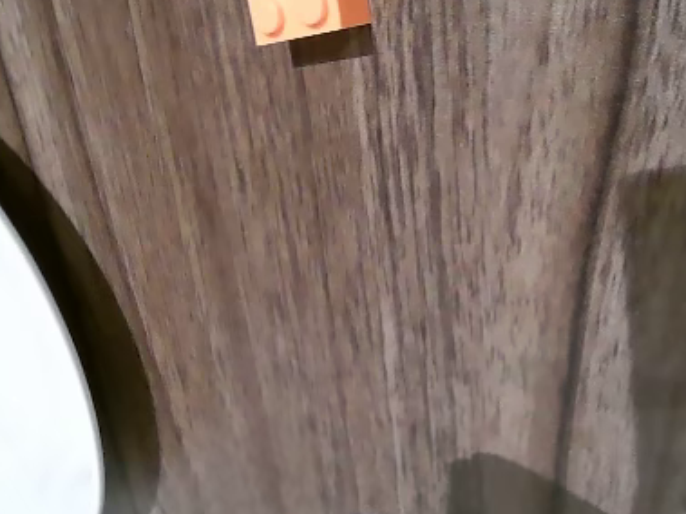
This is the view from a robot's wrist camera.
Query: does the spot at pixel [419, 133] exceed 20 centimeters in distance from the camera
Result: no
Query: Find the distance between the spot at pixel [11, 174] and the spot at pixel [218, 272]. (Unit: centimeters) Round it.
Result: approx 8 centimeters
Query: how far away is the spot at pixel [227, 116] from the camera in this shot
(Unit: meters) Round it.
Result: The depth is 0.14 meters.
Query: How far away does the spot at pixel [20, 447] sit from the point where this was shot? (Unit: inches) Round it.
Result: Roughly 9 inches.
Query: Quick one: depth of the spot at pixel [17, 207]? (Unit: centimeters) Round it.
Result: It's 19 centimeters away.
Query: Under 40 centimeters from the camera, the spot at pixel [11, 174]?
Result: yes
